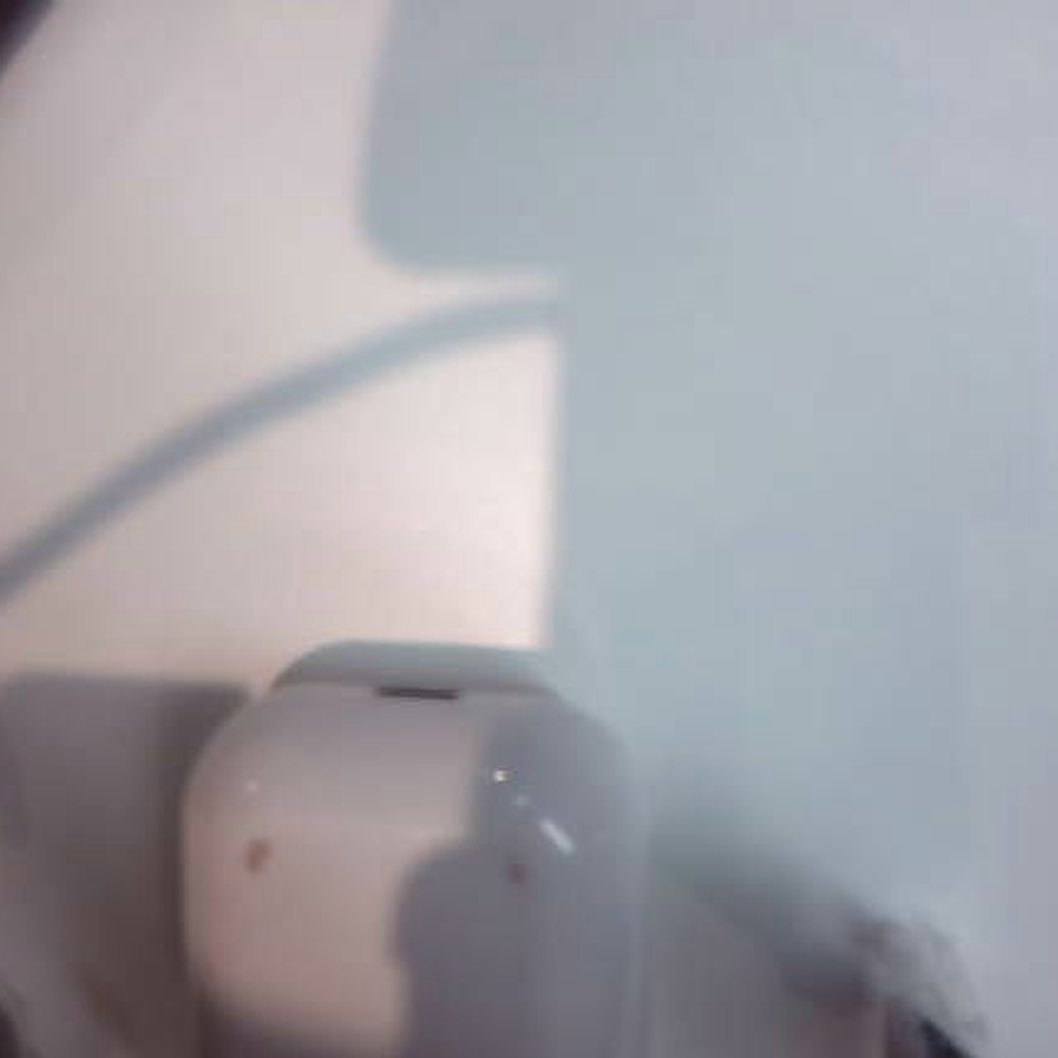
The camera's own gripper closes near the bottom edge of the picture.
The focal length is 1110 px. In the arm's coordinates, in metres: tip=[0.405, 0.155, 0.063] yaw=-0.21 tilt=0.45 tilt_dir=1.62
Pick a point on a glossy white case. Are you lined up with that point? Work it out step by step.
Glossy white case: pixel (411, 897)
Spot straight below the gripper: (451, 1010)
Error right in the image ≈ -0.004 m
Error up in the image ≈ 0.010 m
Image right, in the arm's axes = (cos(yaw), sin(yaw)) = (cos(-0.21), sin(-0.21)) = (0.978, -0.208)
Image up, in the arm's axes = (-sin(yaw), cos(yaw)) = (0.208, 0.978)
Move = error right × image right + error up × image up = -0.004 × (0.978, -0.208) + 0.010 × (0.208, 0.978) = (-0.002, 0.011) m
Goal = tip + move = (0.405, 0.155) + (-0.002, 0.011) = (0.403, 0.166) m
Length of the move = √((-0.002)² + 0.011²) = 0.011 m
Lined up (within 0.02 m)? 0.011 < 0.02, so yes
